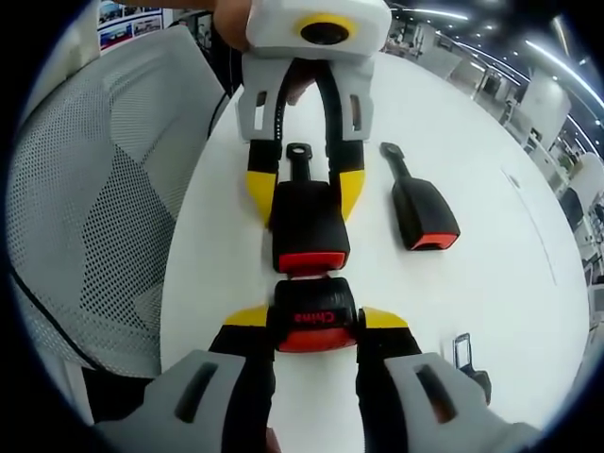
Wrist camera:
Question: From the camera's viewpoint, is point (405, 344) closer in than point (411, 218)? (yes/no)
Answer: Yes.

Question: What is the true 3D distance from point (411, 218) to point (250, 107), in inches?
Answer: Approximately 6.0 in.

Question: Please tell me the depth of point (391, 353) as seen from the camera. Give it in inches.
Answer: Approximately 2.5 in.

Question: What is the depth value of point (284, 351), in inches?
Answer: Approximately 4.0 in.

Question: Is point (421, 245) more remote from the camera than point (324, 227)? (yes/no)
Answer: Yes.

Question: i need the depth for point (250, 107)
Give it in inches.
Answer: Approximately 4.4 in.

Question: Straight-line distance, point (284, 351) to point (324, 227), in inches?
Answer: Approximately 3.3 in.

